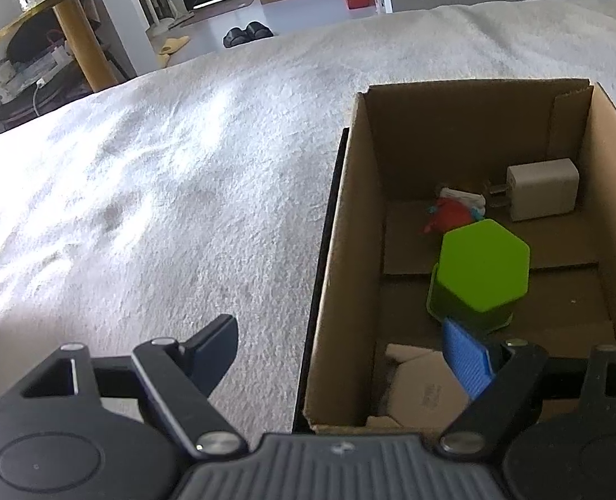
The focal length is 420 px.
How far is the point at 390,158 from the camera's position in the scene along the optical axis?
0.268 metres

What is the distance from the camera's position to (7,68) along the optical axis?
118.7cm

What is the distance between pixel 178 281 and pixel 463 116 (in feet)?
0.778

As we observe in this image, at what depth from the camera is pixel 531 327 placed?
209mm

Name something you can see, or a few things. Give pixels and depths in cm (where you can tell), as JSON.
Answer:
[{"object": "white bedcover", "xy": [150, 185], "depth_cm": 42.6}, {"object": "green hexagonal block", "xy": [480, 275], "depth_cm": 18.8}, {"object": "white charger", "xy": [541, 188], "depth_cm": 23.1}, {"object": "gold side table", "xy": [66, 1]}, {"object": "red toy", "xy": [452, 213], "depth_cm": 24.2}]

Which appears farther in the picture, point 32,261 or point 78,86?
point 78,86

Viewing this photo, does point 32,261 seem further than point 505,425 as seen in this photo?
Yes

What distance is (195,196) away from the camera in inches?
15.24

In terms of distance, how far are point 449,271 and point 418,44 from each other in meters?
0.437

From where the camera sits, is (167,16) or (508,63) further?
(167,16)

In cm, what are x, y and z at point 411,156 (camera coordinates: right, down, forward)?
(6.8, -6.1, 26.4)

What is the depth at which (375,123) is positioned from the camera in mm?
250

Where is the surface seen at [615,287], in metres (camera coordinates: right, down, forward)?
(0.170, 0.024, 0.186)

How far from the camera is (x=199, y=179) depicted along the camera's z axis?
41.0 cm

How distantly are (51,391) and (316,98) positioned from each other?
0.446 meters

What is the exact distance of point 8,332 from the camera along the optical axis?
13.38 inches

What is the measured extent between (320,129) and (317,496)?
39.6 cm

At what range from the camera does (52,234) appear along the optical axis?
17.00 inches
